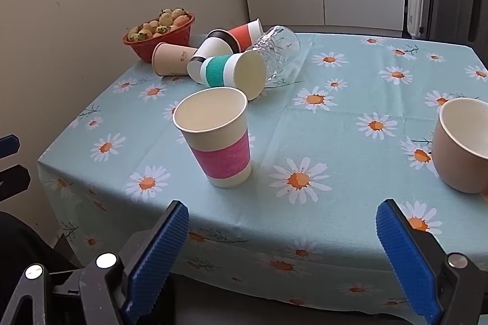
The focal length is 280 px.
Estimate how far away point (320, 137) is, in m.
0.357
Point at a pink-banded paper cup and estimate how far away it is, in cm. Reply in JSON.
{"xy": [206, 132], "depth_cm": 24.2}
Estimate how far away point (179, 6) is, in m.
1.142
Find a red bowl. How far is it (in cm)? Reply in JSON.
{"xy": [181, 35], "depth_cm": 59.1}
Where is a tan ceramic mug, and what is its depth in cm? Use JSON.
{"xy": [478, 143], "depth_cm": 27.8}
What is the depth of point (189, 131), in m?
0.244
